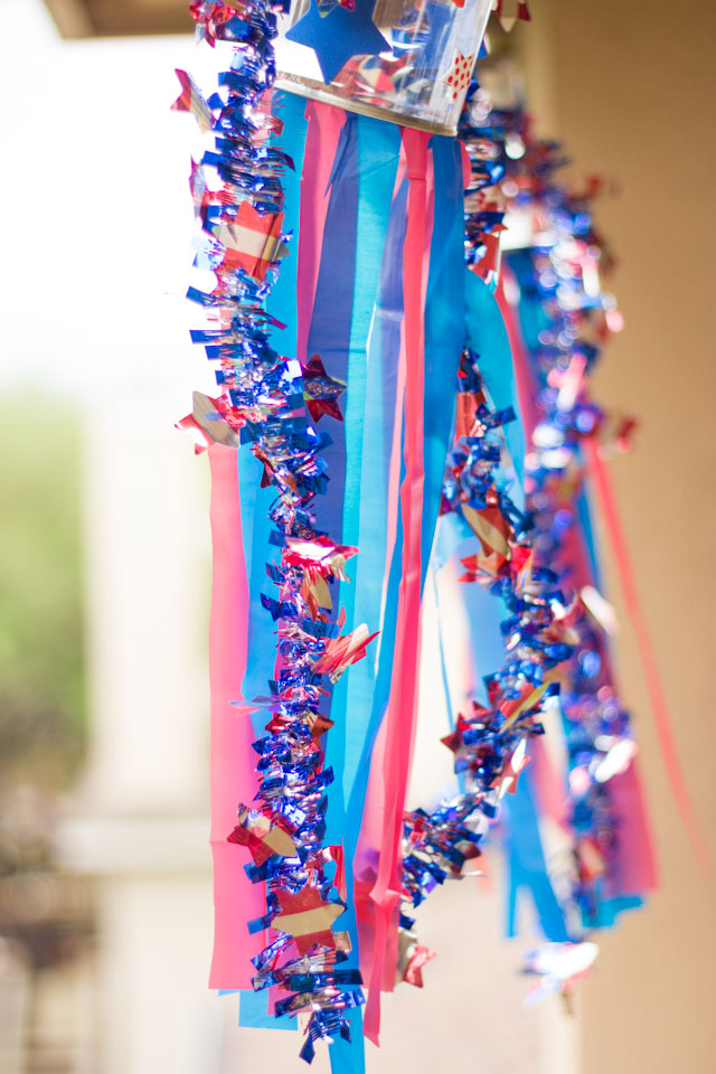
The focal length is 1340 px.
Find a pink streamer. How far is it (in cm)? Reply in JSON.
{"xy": [411, 592], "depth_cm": 66.0}
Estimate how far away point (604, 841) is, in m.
0.91
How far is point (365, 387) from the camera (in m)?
0.68
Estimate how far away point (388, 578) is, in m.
0.68
